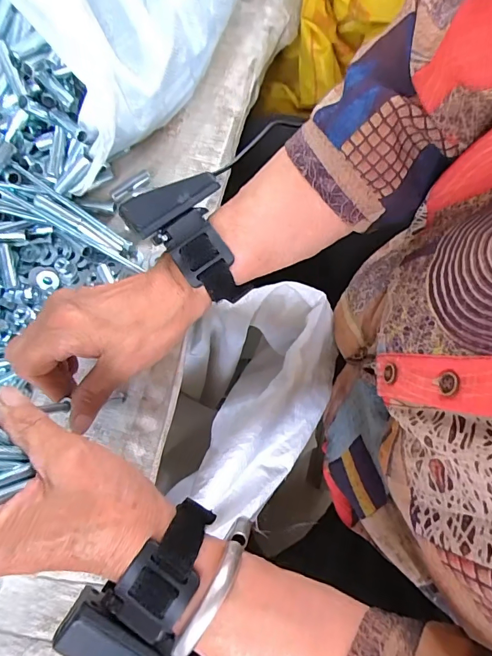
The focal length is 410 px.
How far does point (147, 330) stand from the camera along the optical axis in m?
0.27

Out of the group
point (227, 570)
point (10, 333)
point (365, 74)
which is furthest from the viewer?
point (10, 333)

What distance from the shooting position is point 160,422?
1.192ft

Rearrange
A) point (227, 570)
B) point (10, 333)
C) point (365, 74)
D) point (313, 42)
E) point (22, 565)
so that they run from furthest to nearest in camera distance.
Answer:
point (313, 42), point (10, 333), point (365, 74), point (227, 570), point (22, 565)

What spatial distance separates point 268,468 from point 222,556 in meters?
0.20

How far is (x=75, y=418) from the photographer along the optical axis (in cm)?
27.8

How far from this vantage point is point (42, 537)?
0.640ft

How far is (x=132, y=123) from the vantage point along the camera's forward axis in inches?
13.94

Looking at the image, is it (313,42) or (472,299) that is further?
(313,42)

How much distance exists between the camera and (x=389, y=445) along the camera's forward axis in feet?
0.87

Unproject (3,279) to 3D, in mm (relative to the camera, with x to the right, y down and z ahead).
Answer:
(-219, -44, 371)

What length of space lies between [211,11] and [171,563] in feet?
1.43

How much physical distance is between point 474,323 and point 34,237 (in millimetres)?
367

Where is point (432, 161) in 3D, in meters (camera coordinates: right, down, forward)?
(0.123, -0.110, 0.271)

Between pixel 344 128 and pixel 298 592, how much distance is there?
27.2cm

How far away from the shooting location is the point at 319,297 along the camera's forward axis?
39.7 cm

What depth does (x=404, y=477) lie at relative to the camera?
0.807 ft

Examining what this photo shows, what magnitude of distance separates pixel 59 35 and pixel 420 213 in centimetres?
26.9

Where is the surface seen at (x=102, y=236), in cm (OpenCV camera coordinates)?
(-13.1, -8.4, 37.6)

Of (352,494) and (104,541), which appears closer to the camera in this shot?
(104,541)

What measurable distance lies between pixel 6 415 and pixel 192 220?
16.9cm

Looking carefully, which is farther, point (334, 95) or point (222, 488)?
point (222, 488)

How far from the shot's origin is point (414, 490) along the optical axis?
0.780ft
